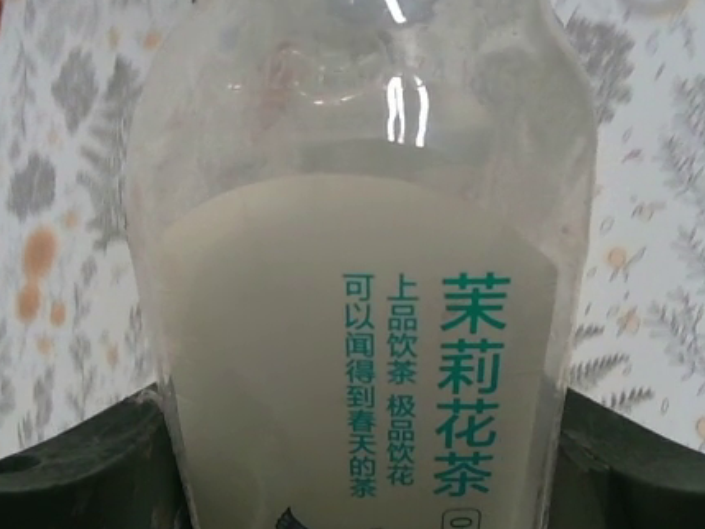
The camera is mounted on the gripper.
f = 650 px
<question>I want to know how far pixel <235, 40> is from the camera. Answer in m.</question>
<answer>Around 0.073 m.</answer>
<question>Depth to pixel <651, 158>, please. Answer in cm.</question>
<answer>Approximately 32.2 cm.</answer>
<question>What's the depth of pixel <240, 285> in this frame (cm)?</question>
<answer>About 7.5 cm.</answer>
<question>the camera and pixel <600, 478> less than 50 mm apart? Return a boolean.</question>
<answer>false</answer>
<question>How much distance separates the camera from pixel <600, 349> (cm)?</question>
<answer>Estimated at 32.0 cm.</answer>
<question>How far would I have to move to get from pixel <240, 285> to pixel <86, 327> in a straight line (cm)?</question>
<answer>~45.4 cm</answer>
